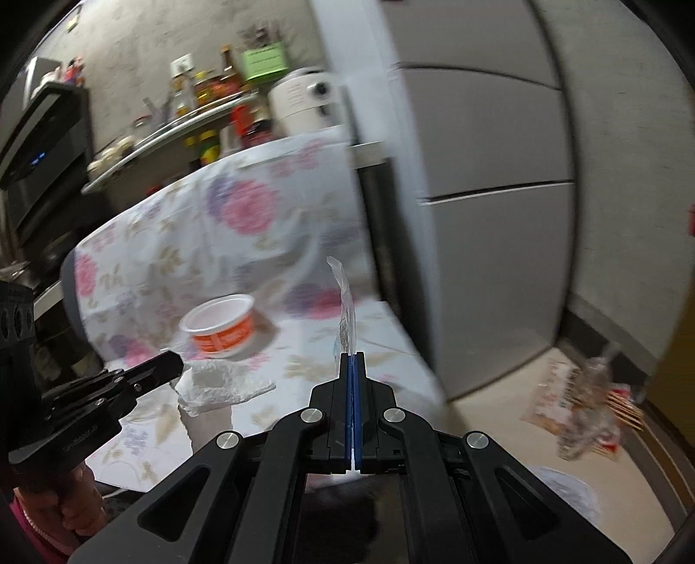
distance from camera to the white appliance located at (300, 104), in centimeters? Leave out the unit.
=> 59.9
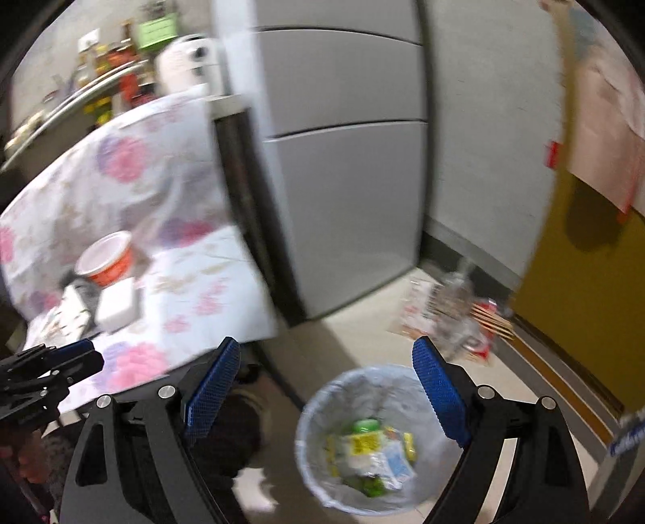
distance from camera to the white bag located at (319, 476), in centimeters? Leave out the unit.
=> 28.6
